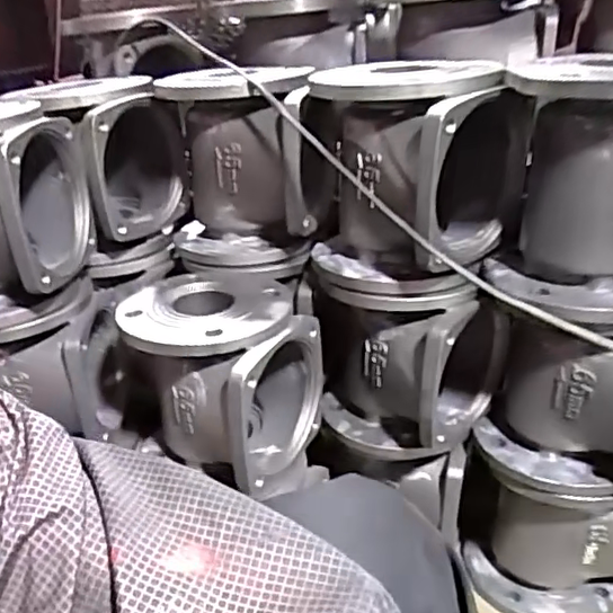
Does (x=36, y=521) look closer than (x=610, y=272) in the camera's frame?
Yes

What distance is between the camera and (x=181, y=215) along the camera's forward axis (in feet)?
2.807

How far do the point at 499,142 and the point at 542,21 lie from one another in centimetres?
21.3

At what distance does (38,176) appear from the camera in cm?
70.3

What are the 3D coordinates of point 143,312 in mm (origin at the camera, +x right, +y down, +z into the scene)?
(-166, 6, 665)

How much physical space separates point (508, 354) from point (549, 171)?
0.201m

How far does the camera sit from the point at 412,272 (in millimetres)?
697

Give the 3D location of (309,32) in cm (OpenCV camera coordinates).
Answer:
(-0.1, -33.0, 85.1)

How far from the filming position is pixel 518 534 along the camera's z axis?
0.796 m

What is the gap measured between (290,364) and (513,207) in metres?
0.271

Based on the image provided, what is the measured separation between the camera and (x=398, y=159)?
0.617m

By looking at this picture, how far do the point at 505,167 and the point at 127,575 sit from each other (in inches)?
21.04

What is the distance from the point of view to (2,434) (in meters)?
0.247

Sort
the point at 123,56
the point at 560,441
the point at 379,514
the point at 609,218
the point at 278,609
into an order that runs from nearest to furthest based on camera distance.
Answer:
the point at 278,609, the point at 379,514, the point at 609,218, the point at 560,441, the point at 123,56

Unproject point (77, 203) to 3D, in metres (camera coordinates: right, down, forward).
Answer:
(-0.249, -0.111, 0.713)

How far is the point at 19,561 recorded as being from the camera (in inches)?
9.36

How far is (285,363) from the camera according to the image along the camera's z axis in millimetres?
738

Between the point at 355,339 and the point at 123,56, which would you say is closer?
the point at 355,339

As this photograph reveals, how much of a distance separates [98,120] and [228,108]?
136 mm

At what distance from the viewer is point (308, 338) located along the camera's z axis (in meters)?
0.674

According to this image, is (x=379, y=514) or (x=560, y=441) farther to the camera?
(x=560, y=441)

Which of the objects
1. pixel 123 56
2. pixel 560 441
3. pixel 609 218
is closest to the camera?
pixel 609 218

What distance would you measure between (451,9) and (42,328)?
0.531 m
